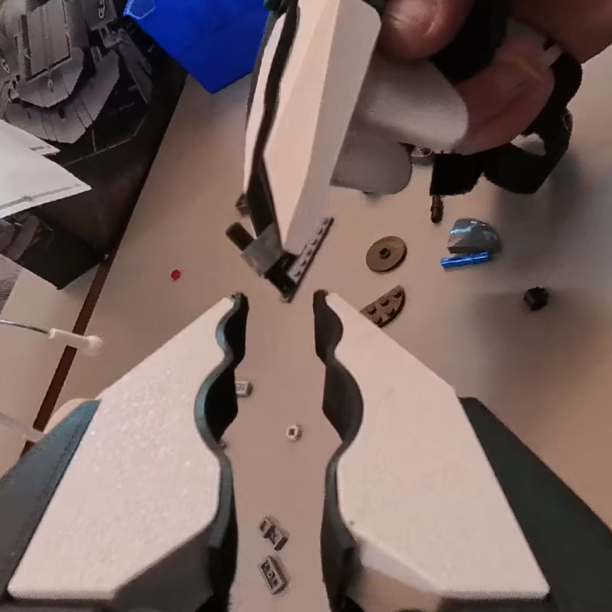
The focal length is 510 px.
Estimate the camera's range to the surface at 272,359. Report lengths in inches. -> 12.1 in
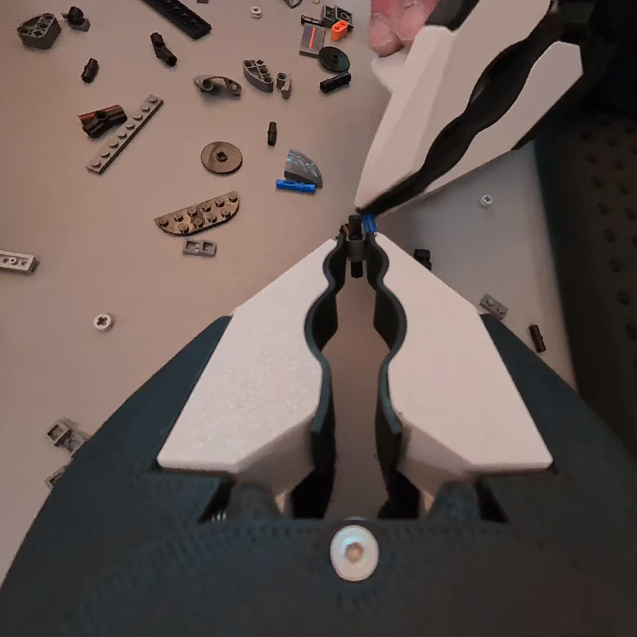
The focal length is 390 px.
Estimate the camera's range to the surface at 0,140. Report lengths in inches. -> 9.0 in
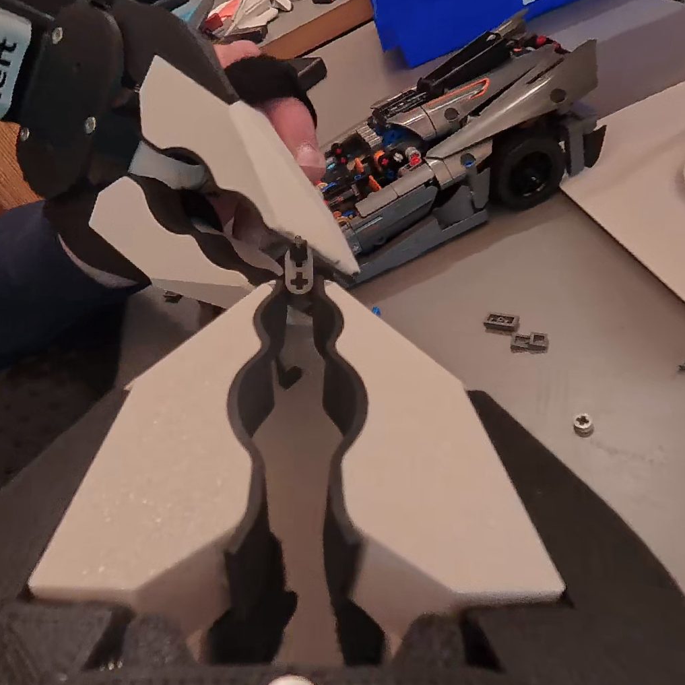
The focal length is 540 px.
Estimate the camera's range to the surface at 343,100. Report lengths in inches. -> 22.6 in
